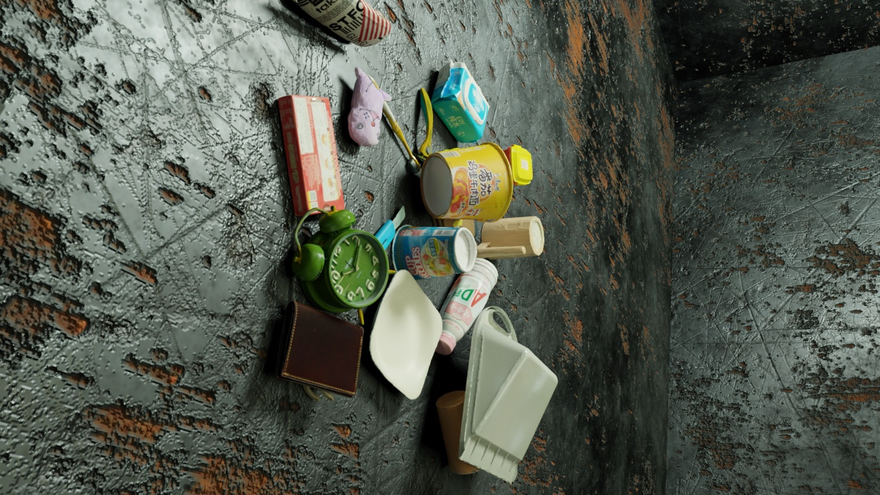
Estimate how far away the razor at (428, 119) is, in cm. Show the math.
Edge pixels: (425, 89), (424, 161)
Actual size parallel to the image plane: about 12.2 cm
Size in pixels = sqrt((425 - 424)^2 + (161 - 89)^2) = 72 px
Focal length: about 630 px
Distance from the camera = focal length * actual size / size in pixels = 630 * 12.2 / 72 = 106.8 cm
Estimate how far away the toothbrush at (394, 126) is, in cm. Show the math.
Edge pixels: (372, 77), (419, 174)
Actual size parallel to the image plane: about 17.1 cm
Size in pixels = sqrt((419 - 372)^2 + (174 - 77)^2) = 108 px
Distance from the camera = focal length * actual size / size in pixels = 630 * 17.1 / 108 = 99.8 cm
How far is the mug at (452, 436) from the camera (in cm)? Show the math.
Edge pixels: (448, 392), (463, 474)
Actual size parallel to the image plane: about 14.3 cm
Size in pixels = sqrt((463 - 448)^2 + (474 - 392)^2) = 83 px
Distance from the camera = focal length * actual size / size in pixels = 630 * 14.3 / 83 = 108.5 cm
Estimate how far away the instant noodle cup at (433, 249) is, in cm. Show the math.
Edge pixels: (390, 252), (476, 254)
Actual size parallel to the image plane: about 13.8 cm
Size in pixels = sqrt((476 - 390)^2 + (254 - 252)^2) = 86 px
Distance from the camera = focal length * actual size / size in pixels = 630 * 13.8 / 86 = 101.1 cm
